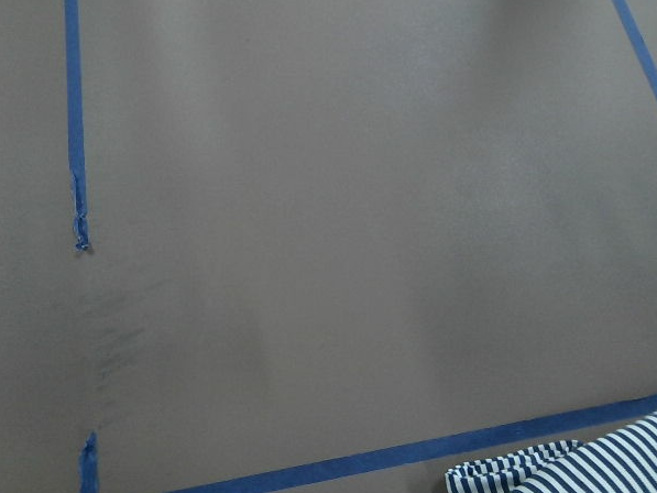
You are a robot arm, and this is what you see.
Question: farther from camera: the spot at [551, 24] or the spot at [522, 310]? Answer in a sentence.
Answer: Measured from the camera, the farther of the spot at [551, 24] and the spot at [522, 310] is the spot at [551, 24].

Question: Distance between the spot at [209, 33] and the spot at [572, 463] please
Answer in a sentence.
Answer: In the real scene, the spot at [209, 33] and the spot at [572, 463] are separated by 35.3 centimetres, point to point.

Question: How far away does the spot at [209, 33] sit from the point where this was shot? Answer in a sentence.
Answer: The spot at [209, 33] lies at roughly 36.6 centimetres from the camera.

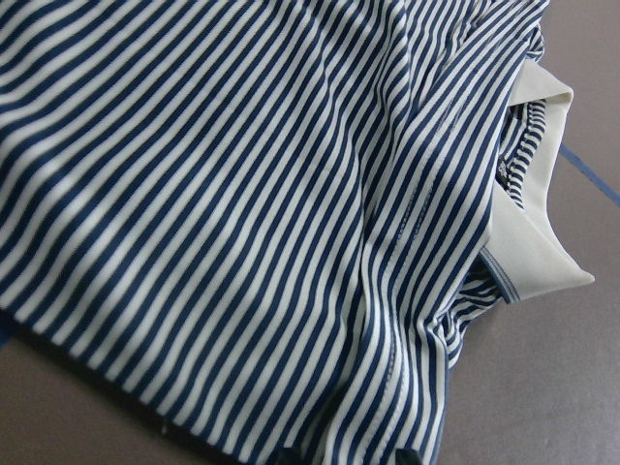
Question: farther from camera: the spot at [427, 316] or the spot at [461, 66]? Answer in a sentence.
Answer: Measured from the camera, the farther of the spot at [427, 316] and the spot at [461, 66] is the spot at [461, 66].

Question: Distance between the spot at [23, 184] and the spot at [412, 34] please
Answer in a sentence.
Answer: In the real scene, the spot at [23, 184] and the spot at [412, 34] are separated by 21.6 centimetres, point to point.

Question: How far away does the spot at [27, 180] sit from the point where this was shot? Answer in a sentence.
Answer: The spot at [27, 180] lies at roughly 14.1 centimetres from the camera.

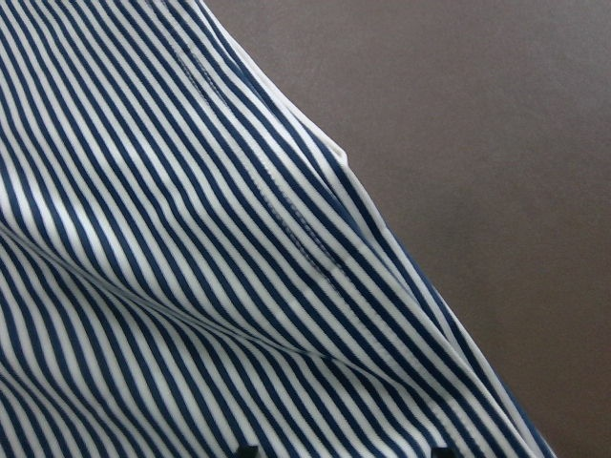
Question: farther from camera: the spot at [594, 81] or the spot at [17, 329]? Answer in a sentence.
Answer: Measured from the camera, the farther of the spot at [594, 81] and the spot at [17, 329] is the spot at [594, 81].

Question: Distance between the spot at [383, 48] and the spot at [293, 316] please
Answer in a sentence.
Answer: In the real scene, the spot at [383, 48] and the spot at [293, 316] are separated by 13.8 centimetres, point to point.

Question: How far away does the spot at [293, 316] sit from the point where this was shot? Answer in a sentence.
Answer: The spot at [293, 316] lies at roughly 16.6 centimetres from the camera.

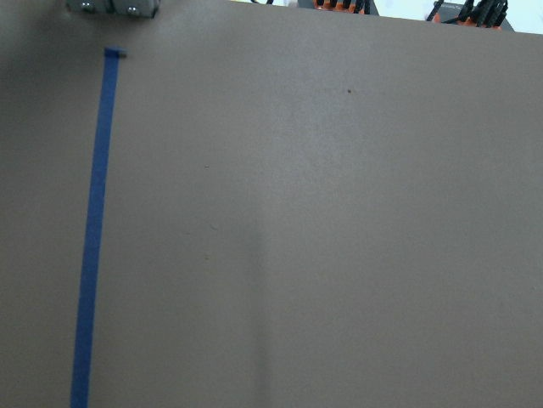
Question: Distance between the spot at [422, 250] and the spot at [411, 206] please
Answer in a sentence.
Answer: In the real scene, the spot at [422, 250] and the spot at [411, 206] are separated by 3.5 centimetres, point to point.

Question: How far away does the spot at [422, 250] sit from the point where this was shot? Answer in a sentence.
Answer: The spot at [422, 250] lies at roughly 29.5 centimetres from the camera.

